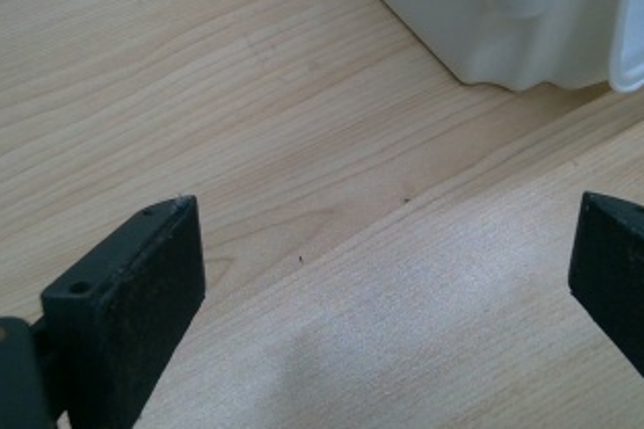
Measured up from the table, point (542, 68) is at 16 mm.
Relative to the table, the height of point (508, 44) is 28 mm.
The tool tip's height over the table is 45 mm.
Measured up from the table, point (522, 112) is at 0 mm.
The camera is 147 mm above the table.
